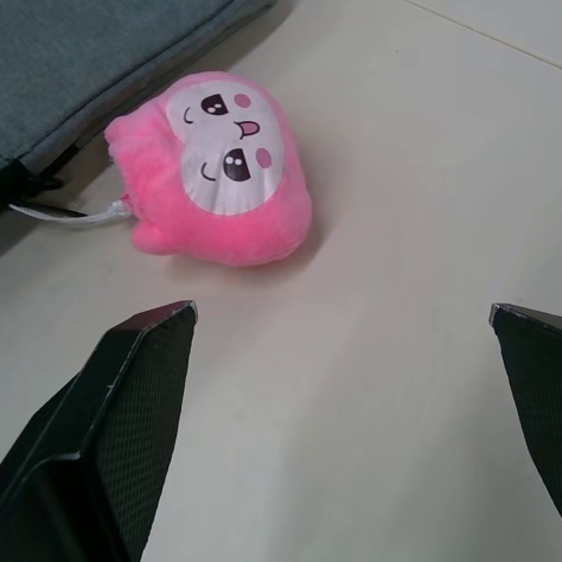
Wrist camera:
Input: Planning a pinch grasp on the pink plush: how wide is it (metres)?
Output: About 0.068 m.
